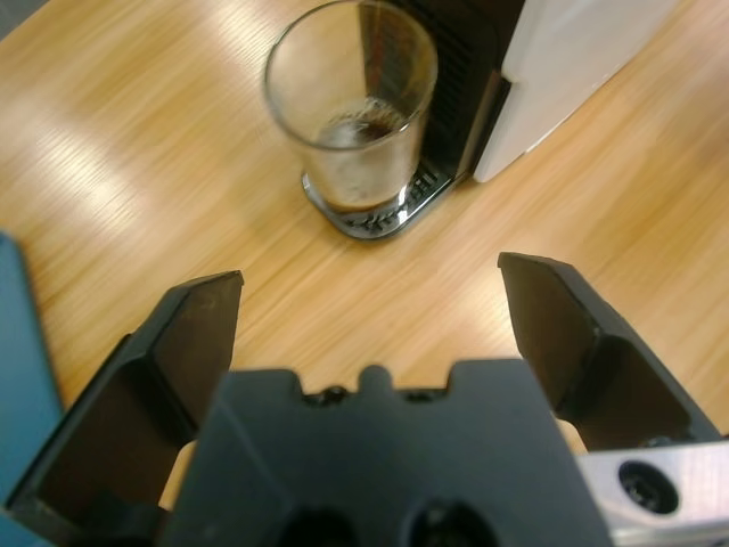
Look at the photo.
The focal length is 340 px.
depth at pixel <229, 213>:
10 in
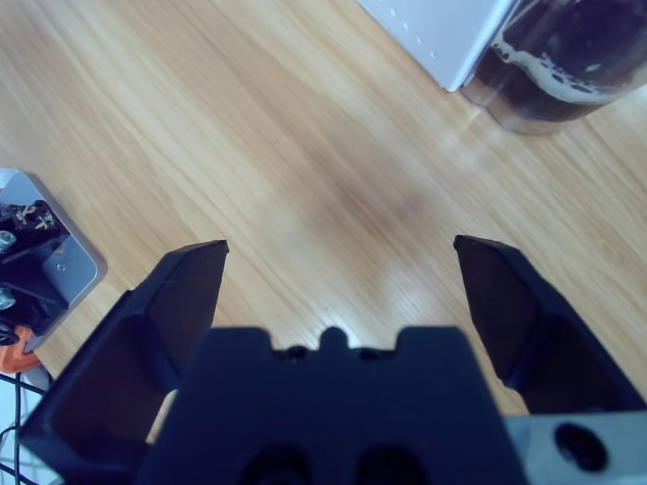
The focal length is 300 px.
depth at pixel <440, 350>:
2 in
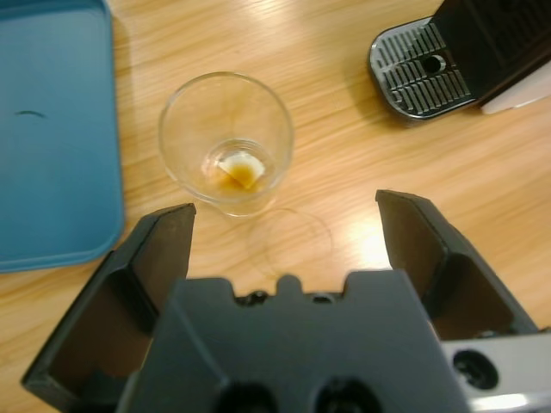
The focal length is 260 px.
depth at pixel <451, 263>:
3 in
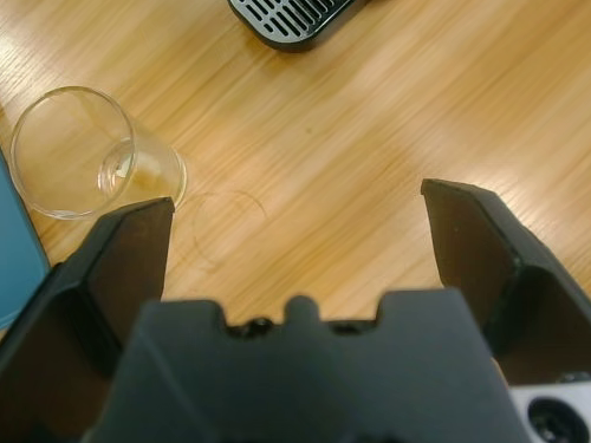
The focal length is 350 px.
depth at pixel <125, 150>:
10 in
